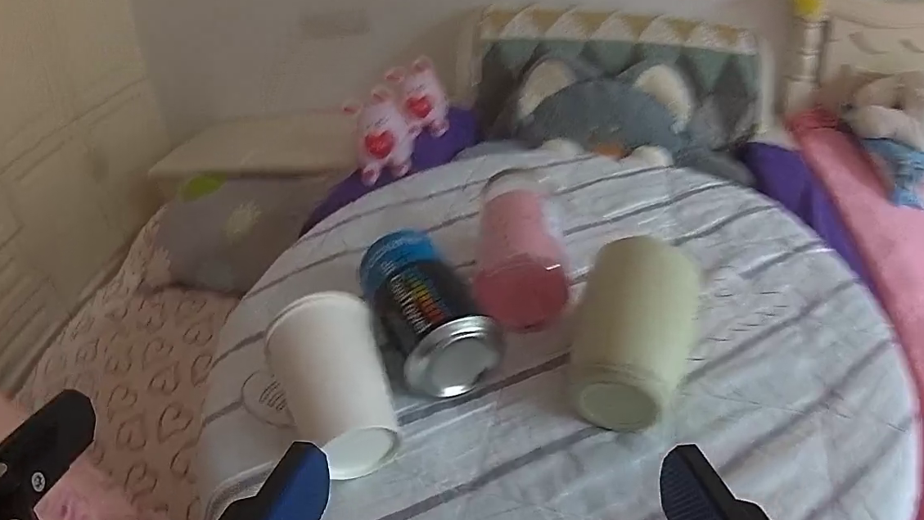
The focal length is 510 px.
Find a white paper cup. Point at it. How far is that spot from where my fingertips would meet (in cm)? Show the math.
Where the fingertips would meet: pixel (495, 459), depth ≈ 12.9 cm
White paper cup: pixel (322, 351), depth ≈ 27.7 cm
Ahead = object depth - fingertip depth = 27.7 - 12.9 = 14.8 cm
Right of the fingertips ≈ -9.8 cm
Down from the fingertips ≈ -1.8 cm
Distance = sqrt(ahead^2 + right^2 + down^2) = sqrt(14.8^2 + (-9.8)^2 + (-1.8)^2) = 17.8 cm
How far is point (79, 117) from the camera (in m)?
1.299
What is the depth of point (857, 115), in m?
0.912
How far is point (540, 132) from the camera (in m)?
1.011
